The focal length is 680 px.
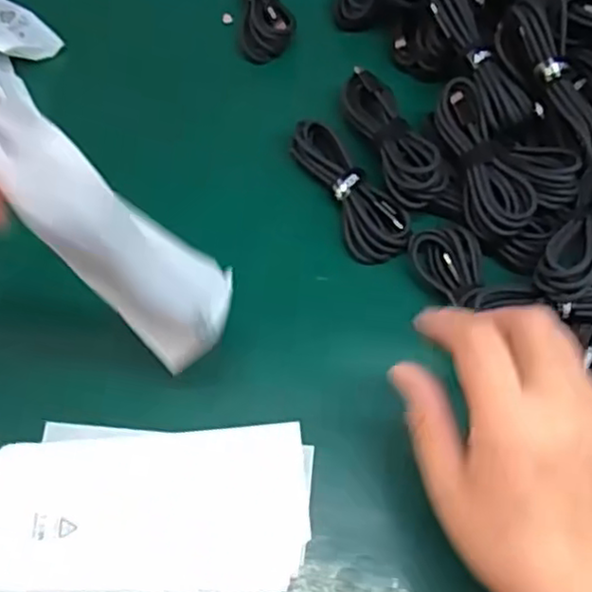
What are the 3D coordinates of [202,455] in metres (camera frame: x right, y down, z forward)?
(-0.055, 0.094, 0.393)

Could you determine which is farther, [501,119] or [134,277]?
[501,119]

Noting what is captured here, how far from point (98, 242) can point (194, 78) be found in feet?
0.915

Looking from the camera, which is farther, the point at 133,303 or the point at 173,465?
the point at 173,465

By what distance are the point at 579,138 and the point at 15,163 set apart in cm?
33.7

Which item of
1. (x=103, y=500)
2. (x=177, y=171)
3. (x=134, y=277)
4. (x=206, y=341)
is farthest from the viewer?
(x=177, y=171)

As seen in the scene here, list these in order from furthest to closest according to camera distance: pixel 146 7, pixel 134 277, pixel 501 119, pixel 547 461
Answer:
pixel 146 7, pixel 501 119, pixel 134 277, pixel 547 461

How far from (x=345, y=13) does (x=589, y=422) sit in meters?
0.368

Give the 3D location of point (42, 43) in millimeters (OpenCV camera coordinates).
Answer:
(-185, -182, 515)

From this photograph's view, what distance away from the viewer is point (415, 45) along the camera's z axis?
501mm

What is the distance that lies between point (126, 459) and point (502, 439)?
0.730 ft

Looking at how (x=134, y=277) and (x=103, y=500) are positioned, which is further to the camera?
(x=103, y=500)

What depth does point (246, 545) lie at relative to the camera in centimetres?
36.2

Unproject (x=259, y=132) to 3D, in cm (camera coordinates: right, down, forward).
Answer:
(-2.7, -11.9, 51.5)

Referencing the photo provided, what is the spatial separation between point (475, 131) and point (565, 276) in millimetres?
119

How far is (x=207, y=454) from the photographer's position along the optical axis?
39.3 centimetres

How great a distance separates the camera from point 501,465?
0.868ft

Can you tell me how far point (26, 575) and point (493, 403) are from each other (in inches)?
10.32

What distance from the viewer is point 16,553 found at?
356 millimetres

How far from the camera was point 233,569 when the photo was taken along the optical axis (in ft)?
1.167

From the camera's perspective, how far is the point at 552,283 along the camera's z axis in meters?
0.386

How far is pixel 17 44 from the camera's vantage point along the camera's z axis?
498 millimetres

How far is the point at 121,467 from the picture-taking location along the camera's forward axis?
387 millimetres
